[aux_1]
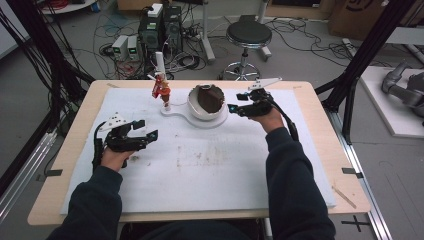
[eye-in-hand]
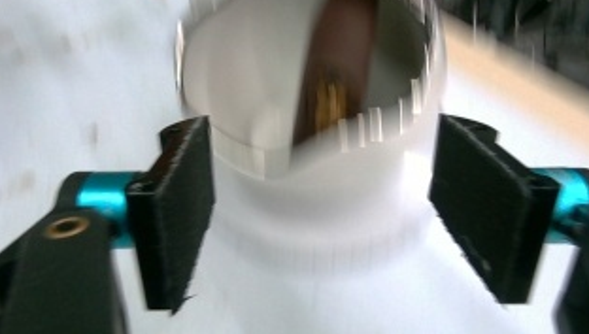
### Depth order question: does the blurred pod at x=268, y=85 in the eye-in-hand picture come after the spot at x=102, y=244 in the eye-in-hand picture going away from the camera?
yes

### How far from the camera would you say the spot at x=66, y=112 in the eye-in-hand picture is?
That's 29.5 cm.

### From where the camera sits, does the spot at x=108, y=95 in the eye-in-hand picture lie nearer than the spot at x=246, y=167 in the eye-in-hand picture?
no

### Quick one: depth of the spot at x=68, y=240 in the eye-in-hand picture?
The camera is 6.4 cm from the spot at x=68, y=240 in the eye-in-hand picture.

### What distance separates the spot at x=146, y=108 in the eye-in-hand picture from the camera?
It's 29.7 cm away.

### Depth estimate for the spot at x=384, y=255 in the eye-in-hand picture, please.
That's 22.3 cm.

